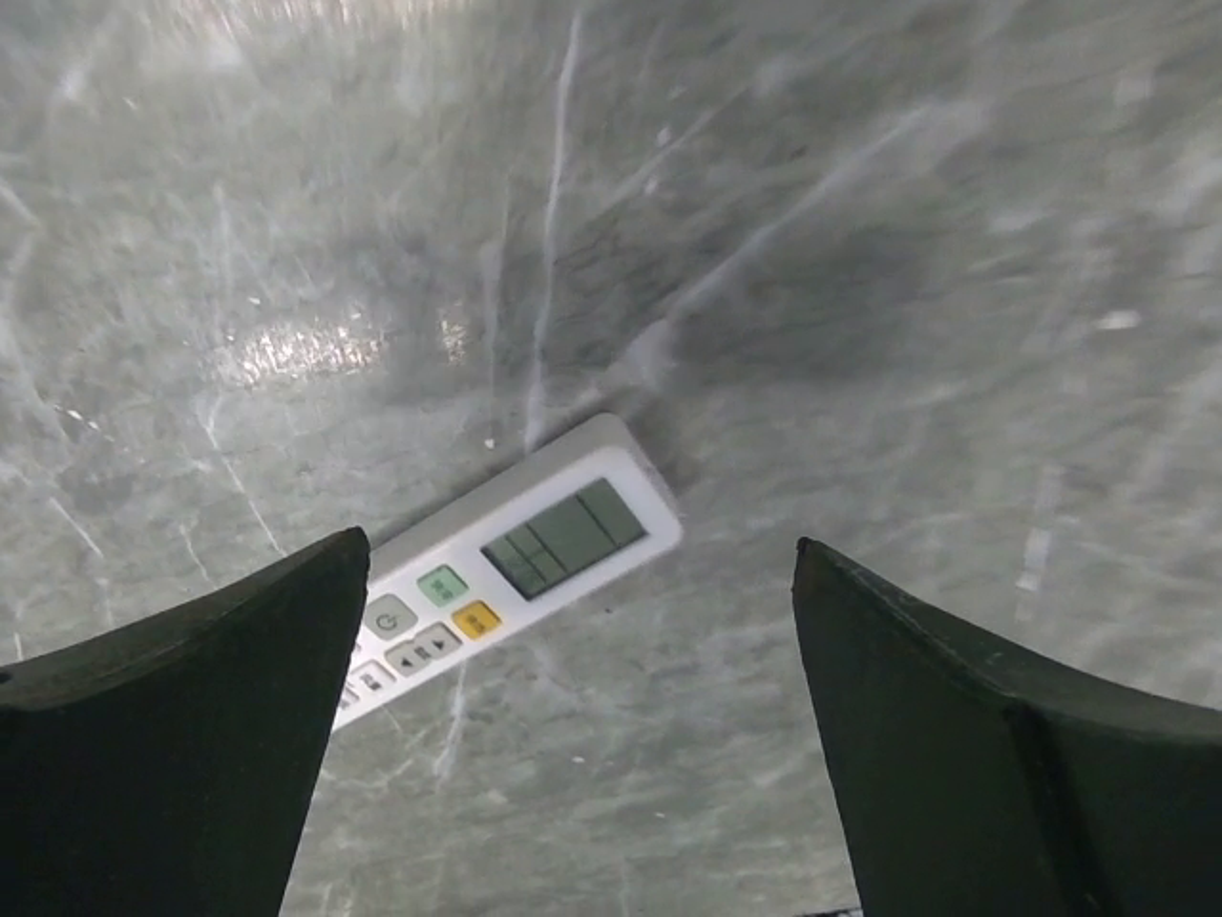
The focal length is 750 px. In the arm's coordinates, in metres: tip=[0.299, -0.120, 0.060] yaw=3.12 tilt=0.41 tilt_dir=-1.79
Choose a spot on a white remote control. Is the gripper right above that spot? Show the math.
White remote control: pixel (575, 516)
Going straight down, the gripper lands at: (573, 472)
Error right in the image ≈ 0.000 m
Error up in the image ≈ -0.012 m
Image right, in the arm's axes = (cos(yaw), sin(yaw)) = (cos(3.12), sin(3.12)) = (-1.000, 0.022)
Image up, in the arm's axes = (-sin(yaw), cos(yaw)) = (-0.022, -1.000)
Move = error right × image right + error up × image up = 0.000 × (-1.000, 0.022) + (-0.012) × (-0.022, -1.000) = (0.000, 0.012) m
Goal = tip + move = (0.299, -0.120) + (0.000, 0.012) = (0.299, -0.108) m
Length of the move = √(0.000² + 0.012²) = 0.012 m
Lined up (within 0.02 m)? 0.012 < 0.02, so yes
